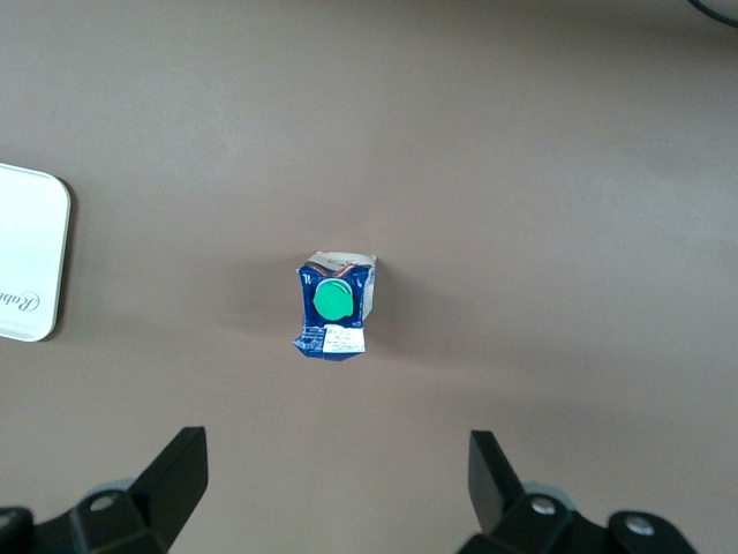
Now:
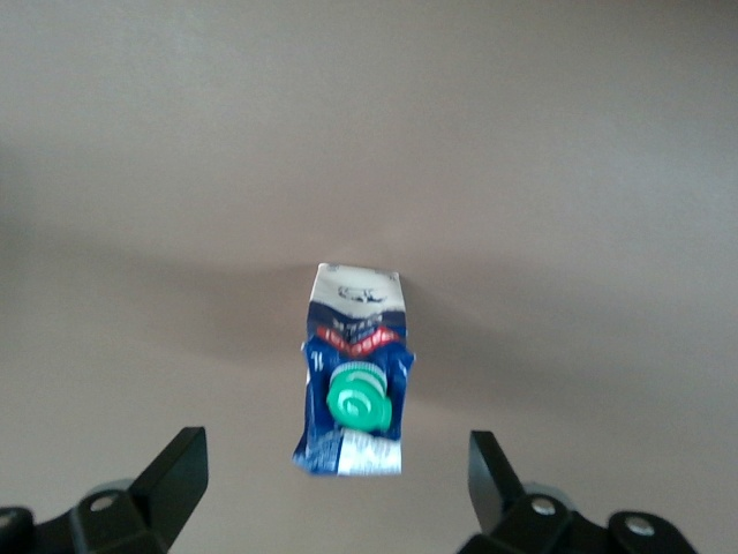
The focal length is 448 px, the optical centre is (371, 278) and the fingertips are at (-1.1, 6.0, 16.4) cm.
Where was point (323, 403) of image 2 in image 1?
[311, 303]
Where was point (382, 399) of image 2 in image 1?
[347, 296]
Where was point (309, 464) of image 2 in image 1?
[304, 345]
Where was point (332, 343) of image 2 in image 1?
[317, 272]
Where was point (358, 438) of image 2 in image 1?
[335, 330]
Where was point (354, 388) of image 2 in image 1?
[330, 291]
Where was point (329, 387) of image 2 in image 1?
[315, 294]
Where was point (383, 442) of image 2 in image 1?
[351, 332]
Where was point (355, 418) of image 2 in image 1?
[332, 313]
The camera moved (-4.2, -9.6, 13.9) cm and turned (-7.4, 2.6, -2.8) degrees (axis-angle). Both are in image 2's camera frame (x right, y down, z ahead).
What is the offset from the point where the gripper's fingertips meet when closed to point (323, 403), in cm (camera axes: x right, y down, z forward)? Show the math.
Same point in image 1: (311, 303)
Lens distortion: small
With the camera's turn undone = (311, 303) rotated by (7.4, -2.6, 2.8) degrees = (290, 242)
Shift in y = 242 - 403 = -161 px
Pixels from centre = 242 - 278 = -36 px
Depth = (focal length × move down - pixels from centre × move ahead) / shift = (448 × (-9.6) - (-36) × 13.9) / (-161) = (-4300.8 - (-500.4)) / (-161) = -3800.4 / (-161) = 23.6 cm
Right of the camera = (x - centre x) × depth / focal length = (323 - 371) × 23.6 / 448 = -2.5 cm
Down from the camera = (y - centre y) × depth / focal length = (403 - 278) × 23.6 / 448 = 6.6 cm
Offset = (right, down, depth) - fingertips = (-2.5, 6.6, 23.6) - (-1.1, 6.0, 16.4) = (-1.4, 0.6, 7.2) cm
Would the fingertips close on that exact spot? no
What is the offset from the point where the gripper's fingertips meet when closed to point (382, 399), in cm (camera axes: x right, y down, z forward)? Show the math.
Same point in image 1: (347, 296)
Lens distortion: small
With the camera's turn undone = (347, 296) rotated by (7.4, -2.6, 2.8) degrees = (327, 236)
Shift in y = 236 - 399 = -163 px
Pixels from centre = 236 - 278 = -42 px
Depth = (focal length × move down - pixels from centre × move ahead) / shift = (448 × (-9.6) - (-42) × 13.9) / (-163) = (-4300.8 - (-583.8)) / (-163) = -3717 / (-163) = 22.8 cm
Right of the camera = (x - centre x) × depth / focal length = (382 - 371) × 22.8 / 448 = 0.6 cm
Down from the camera = (y - centre y) × depth / focal length = (399 - 278) × 22.8 / 448 = 6.2 cm
Offset = (right, down, depth) - fingertips = (0.6, 6.2, 22.8) - (-1.1, 6.0, 16.4) = (1.7, 0.2, 6.4) cm
Would the fingertips close on that exact spot? no
